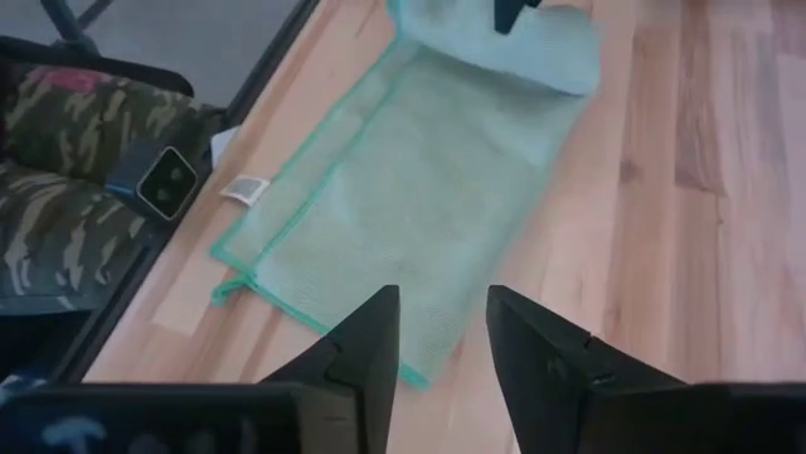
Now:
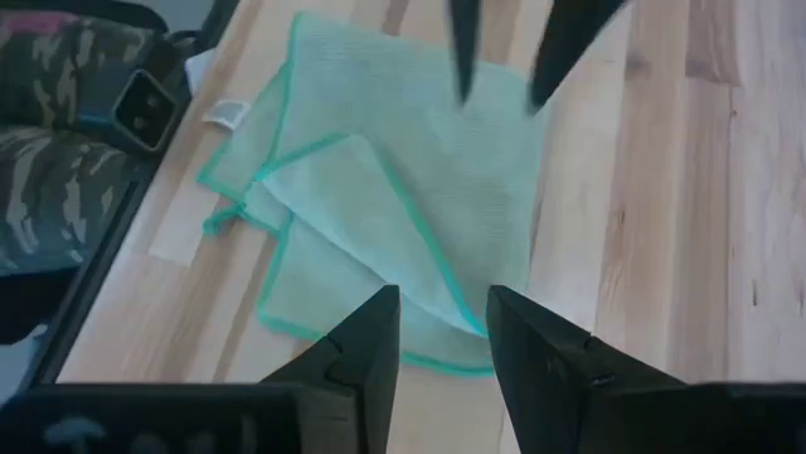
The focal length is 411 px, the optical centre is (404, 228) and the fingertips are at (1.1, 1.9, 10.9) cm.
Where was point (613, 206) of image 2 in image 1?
[609, 303]
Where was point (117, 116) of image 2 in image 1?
[142, 189]
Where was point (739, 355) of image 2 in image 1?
out of view
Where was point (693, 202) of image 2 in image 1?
[685, 304]
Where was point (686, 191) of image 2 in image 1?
[679, 292]
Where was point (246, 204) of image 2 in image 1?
[255, 275]
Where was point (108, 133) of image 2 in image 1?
[130, 201]
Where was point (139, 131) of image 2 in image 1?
[159, 203]
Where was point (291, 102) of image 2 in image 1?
[307, 183]
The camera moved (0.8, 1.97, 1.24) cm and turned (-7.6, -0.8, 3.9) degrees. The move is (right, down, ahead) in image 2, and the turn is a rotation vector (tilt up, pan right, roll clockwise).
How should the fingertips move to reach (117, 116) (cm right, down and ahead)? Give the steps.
Same point in image 1: (142, 189)
Lens distortion: small
With the camera's turn undone = (142, 189) rotated by (7.6, 0.8, -3.9) degrees = (141, 152)
Disparity in y = 152 - 116 = 36 px
Pixels from centre = 152 - 228 = -76 px
Depth = (focal length * move down - pixels from centre * move ahead) / disparity = (411 * 1.97 - (-76) * 1.24) / 36 = (809.67 - (-94.24)) / 36 = 903.91 / 36 = 25.1 cm
Right of the camera ≈ -17.8 cm
Down from the camera ≈ -6.9 cm
Offset = (right, down, depth) - fingertips = (-17.8, -6.9, 25.1) - (1.1, 1.9, 10.9) = (-18.9, -8.8, 14.2) cm
Is that point where the fingertips would close? no
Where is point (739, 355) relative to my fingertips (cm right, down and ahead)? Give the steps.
Same point in image 1: out of view, so can't triangulate
Depth ≈ 24.2 cm
Right of the camera ≈ 20.0 cm
Down from the camera ≈ 7.5 cm
Offset = (right, down, depth) - fingertips = (20.0, 7.5, 24.2) - (1.1, 1.9, 10.9) = (18.9, 5.6, 13.3) cm
Is that point where the fingertips would close? no
